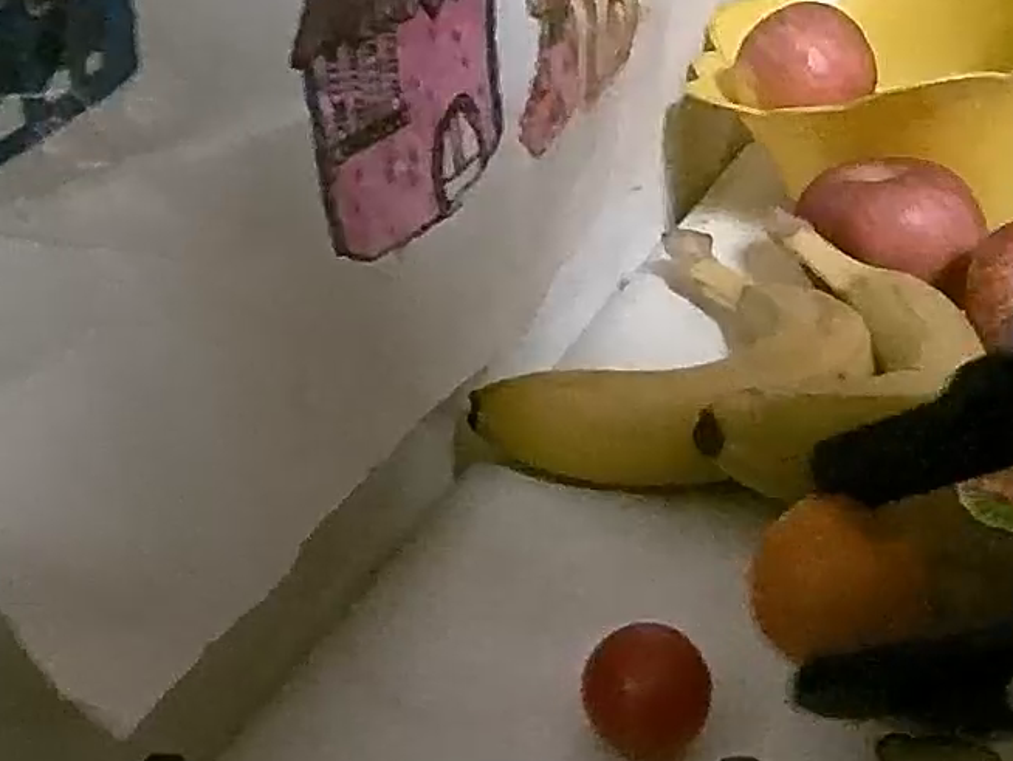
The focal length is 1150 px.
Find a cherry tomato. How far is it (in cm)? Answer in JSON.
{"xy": [643, 685], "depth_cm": 20.0}
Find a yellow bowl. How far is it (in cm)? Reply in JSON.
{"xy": [996, 28], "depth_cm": 47.2}
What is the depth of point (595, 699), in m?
0.204
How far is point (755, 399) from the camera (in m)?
0.259
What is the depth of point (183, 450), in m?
0.165
